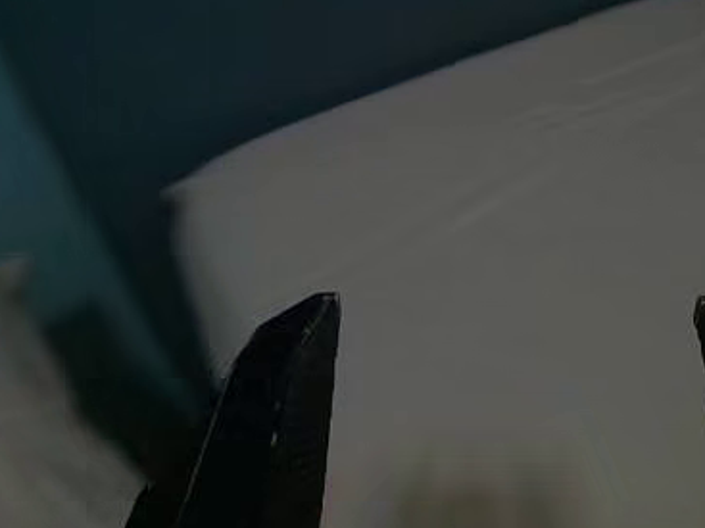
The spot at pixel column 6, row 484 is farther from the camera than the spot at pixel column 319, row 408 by 30.0cm.
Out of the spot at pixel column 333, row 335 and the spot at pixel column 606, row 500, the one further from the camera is the spot at pixel column 606, row 500.
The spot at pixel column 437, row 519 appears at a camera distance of 38.2cm.
